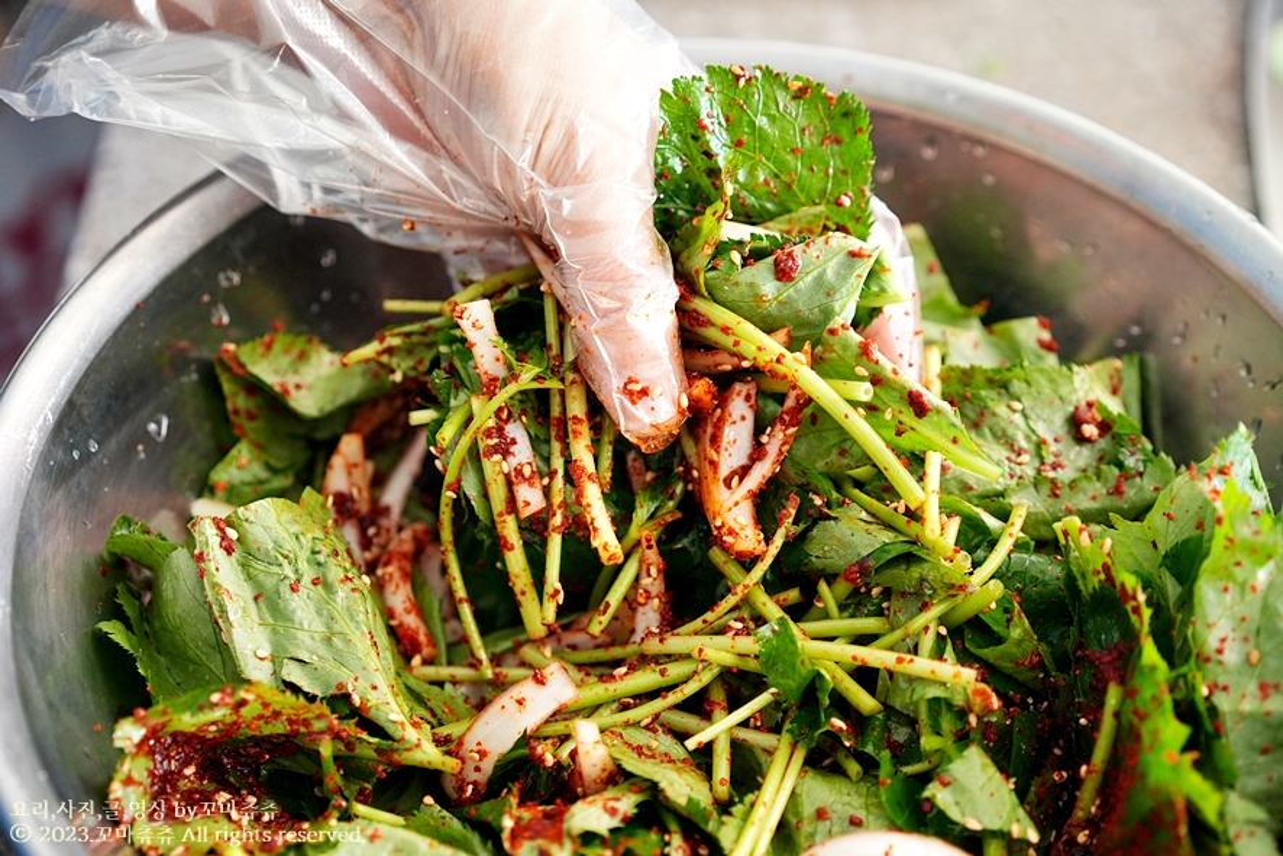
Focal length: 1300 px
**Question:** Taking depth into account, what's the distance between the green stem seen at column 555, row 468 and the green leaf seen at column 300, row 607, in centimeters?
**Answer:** ~5.7 cm.

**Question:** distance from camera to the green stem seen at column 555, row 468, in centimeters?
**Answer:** ~26.3 cm.

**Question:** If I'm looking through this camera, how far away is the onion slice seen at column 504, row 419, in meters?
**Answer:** ~0.263 m.

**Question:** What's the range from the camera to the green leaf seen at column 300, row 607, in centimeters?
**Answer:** ~25.4 cm.

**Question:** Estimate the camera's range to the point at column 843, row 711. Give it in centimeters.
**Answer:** ~25.5 cm.

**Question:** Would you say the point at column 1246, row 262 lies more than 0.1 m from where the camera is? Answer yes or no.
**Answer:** Yes.

